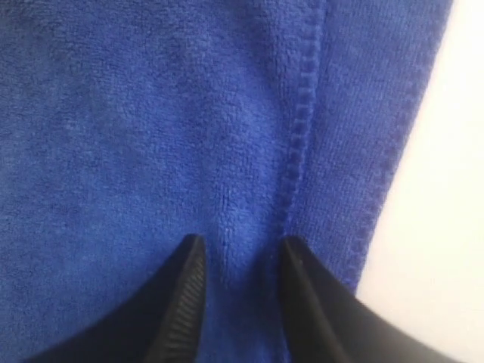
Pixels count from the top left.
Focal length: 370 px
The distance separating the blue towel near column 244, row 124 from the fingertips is 0.04 m.
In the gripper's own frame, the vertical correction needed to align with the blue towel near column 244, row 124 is 0.04 m up.
